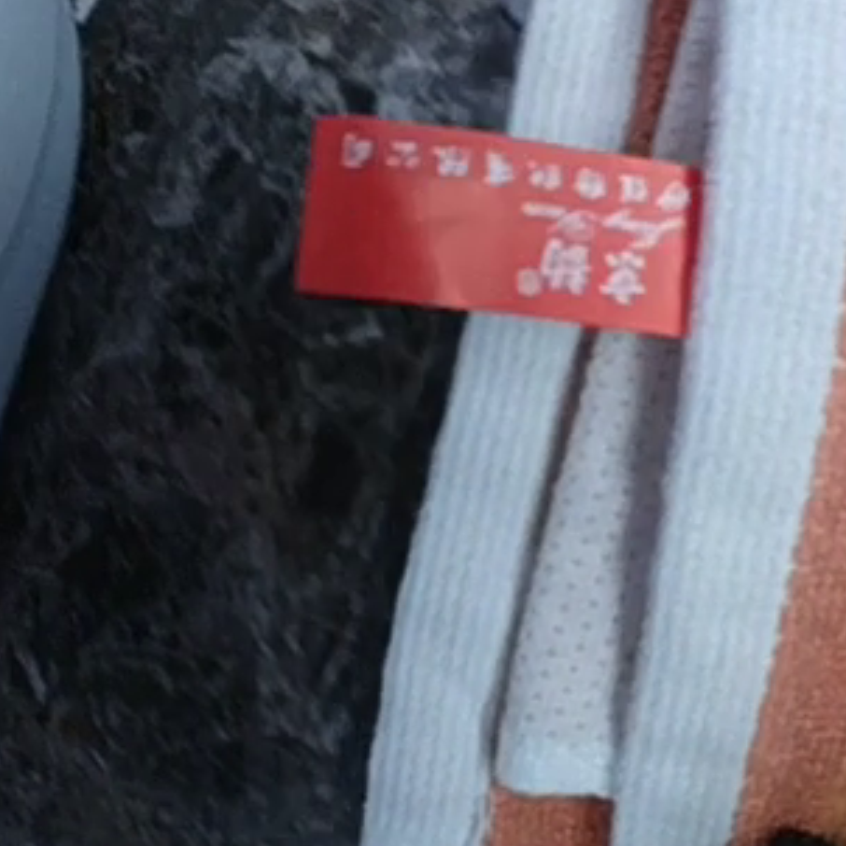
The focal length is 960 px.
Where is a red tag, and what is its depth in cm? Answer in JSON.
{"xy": [497, 222], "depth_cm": 8.4}
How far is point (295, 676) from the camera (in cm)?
12.4
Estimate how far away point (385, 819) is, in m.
0.101
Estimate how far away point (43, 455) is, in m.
0.142
